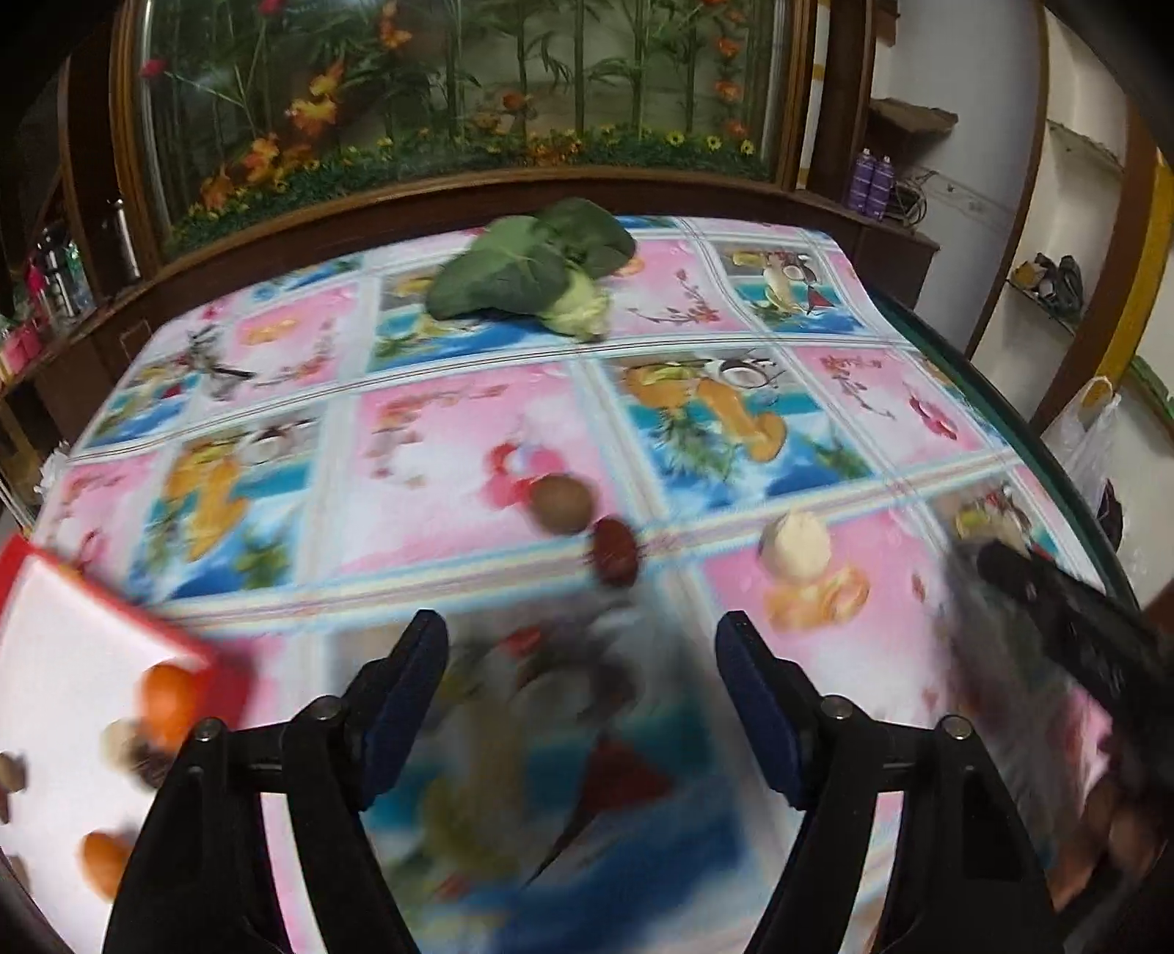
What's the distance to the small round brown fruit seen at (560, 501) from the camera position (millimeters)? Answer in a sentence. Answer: From the viewpoint of this photo, the small round brown fruit seen at (560, 501) is 160 mm away.
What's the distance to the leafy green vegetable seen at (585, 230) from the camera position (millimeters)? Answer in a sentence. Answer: From the viewpoint of this photo, the leafy green vegetable seen at (585, 230) is 251 mm away.
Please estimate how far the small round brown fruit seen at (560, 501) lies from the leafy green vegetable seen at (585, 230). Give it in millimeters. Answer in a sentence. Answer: Measured in 3D, the distance from the small round brown fruit seen at (560, 501) to the leafy green vegetable seen at (585, 230) is 193 mm.
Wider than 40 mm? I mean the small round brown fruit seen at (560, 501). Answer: No
